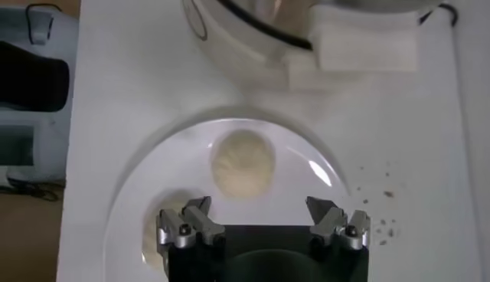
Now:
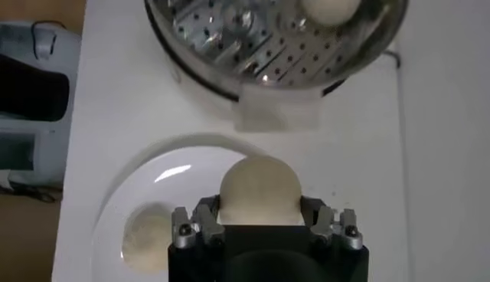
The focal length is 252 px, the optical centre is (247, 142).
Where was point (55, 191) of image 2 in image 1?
[58, 189]
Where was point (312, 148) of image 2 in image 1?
[360, 121]
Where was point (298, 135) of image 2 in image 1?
[343, 106]
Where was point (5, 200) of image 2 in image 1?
[6, 200]
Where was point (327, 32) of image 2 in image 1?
out of view
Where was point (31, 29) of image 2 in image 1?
[25, 12]
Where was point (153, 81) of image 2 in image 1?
[169, 44]
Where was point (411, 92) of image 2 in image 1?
[475, 51]
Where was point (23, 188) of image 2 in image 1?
[23, 185]
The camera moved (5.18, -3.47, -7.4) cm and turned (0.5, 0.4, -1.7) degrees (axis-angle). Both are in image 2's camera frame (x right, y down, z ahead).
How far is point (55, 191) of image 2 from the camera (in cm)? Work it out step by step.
Same point in image 1: (58, 189)
Lens distortion: small
With the camera's turn undone = (58, 189) rotated by (-0.5, -0.4, 1.7) degrees = (54, 186)
Disparity in y = 186 - 191 = -5 px, too small to triangulate
Depth: about 97.6 cm
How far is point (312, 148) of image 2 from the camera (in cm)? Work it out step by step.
Same point in image 1: (360, 121)
Lens distortion: small
With the camera's turn undone = (360, 121) rotated by (-0.5, -0.4, 1.7) degrees = (358, 127)
Disparity in x = 358 - 312 = 46 px
Pixels from centre = 358 - 247 = 111 px
Depth = (focal length * move right - pixels from centre * move ahead) / disparity = (252 * 5.18 - 111 * (-7.4)) / 46 = (1305.36 - (-821.4)) / 46 = 2126.76 / 46 = 46.2 cm
